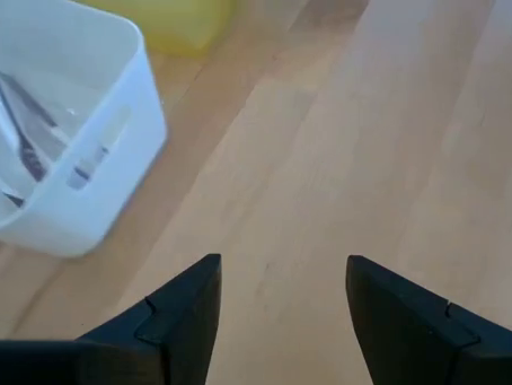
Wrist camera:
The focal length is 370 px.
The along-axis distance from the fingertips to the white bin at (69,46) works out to 6.8 in.
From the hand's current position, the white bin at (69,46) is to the left.
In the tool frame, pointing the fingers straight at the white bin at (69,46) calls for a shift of 5.3 in left and 2.9 in up.
